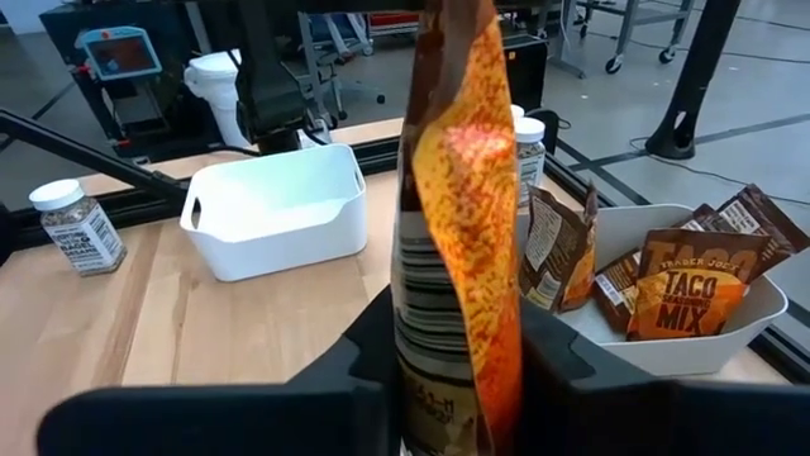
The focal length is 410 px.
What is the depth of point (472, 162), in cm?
6.3
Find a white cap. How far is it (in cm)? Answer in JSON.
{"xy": [57, 194], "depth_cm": 42.1}
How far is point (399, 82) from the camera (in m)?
3.213
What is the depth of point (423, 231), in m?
0.064
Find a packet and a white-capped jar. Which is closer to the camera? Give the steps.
Packet: pixel (554, 280), depth ≈ 35.6 cm
White-capped jar: pixel (77, 226), depth ≈ 43.7 cm
Comparison: 35.6 < 43.7
Closer to the camera: packet
